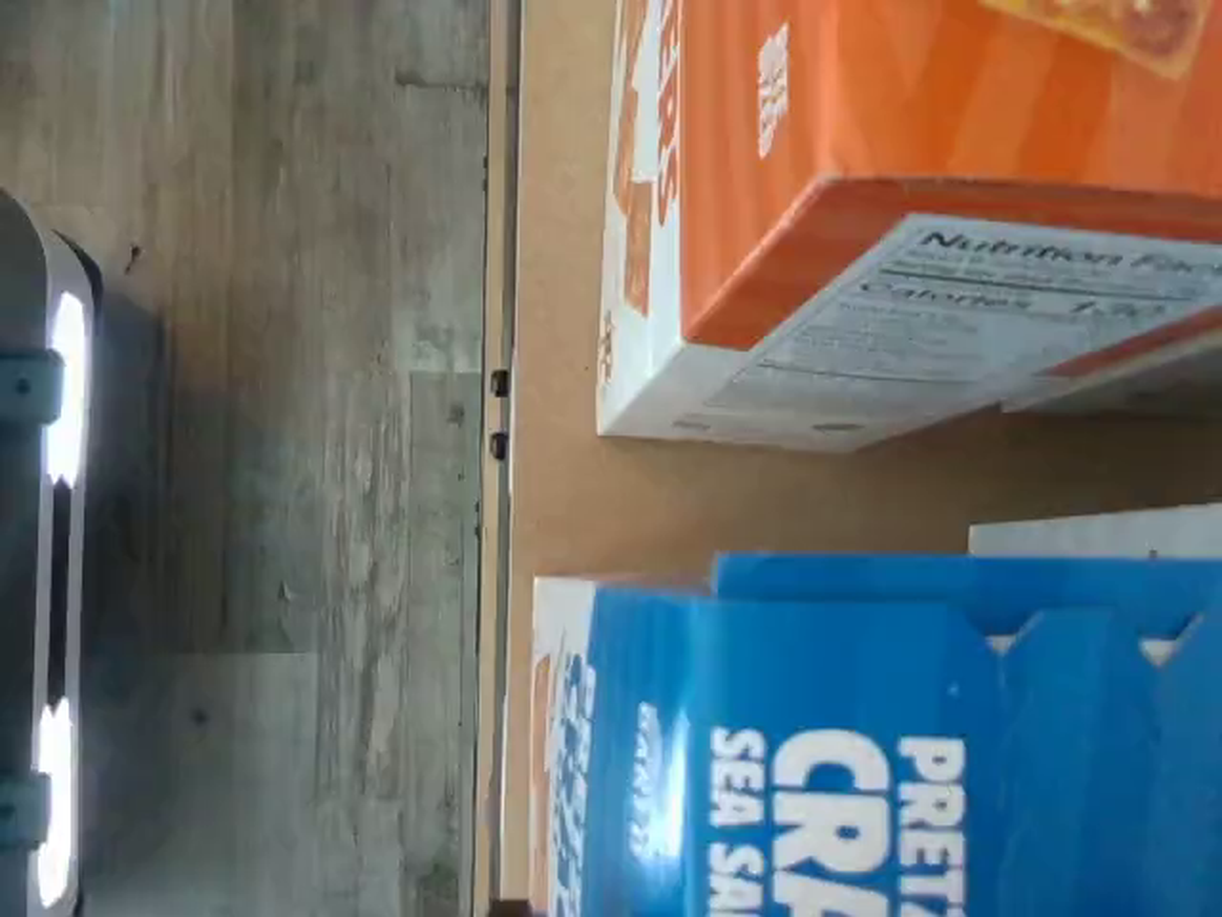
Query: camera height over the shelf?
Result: 12.5 inches
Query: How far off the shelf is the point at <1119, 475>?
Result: 0.0 inches
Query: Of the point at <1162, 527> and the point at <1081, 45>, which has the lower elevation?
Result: the point at <1162, 527>
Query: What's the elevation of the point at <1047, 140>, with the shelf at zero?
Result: 8.3 inches
